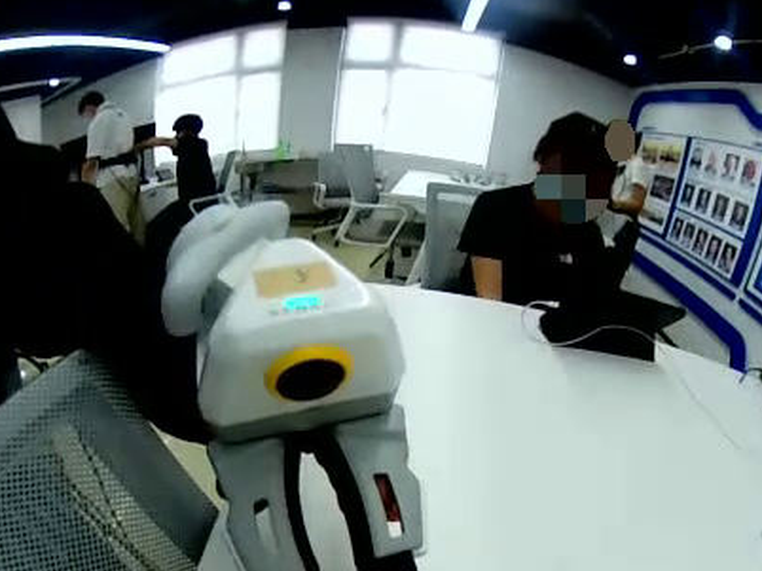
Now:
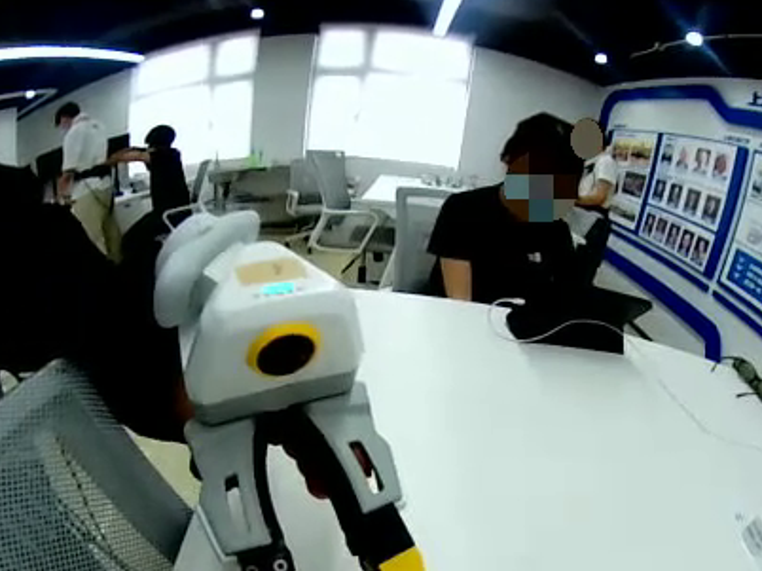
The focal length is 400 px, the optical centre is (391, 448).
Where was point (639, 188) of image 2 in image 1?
[668, 192]
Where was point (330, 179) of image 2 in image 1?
[359, 172]
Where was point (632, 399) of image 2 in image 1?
[662, 408]
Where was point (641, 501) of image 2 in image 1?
[670, 515]
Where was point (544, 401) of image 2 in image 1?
[577, 407]
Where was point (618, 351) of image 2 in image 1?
[649, 359]
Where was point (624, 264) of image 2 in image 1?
[652, 268]
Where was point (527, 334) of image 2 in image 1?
[560, 338]
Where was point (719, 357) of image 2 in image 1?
[745, 367]
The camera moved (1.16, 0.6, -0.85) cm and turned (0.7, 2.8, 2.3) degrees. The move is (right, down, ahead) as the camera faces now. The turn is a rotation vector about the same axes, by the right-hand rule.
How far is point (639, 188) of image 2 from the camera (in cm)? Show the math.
In image 1: (668, 192)
Lens distortion: too large to triangulate
Depth ≈ 253.3 cm
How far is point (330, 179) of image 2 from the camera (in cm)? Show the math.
In image 1: (359, 172)
Lens distortion: too large to triangulate
Depth ≈ 189.3 cm
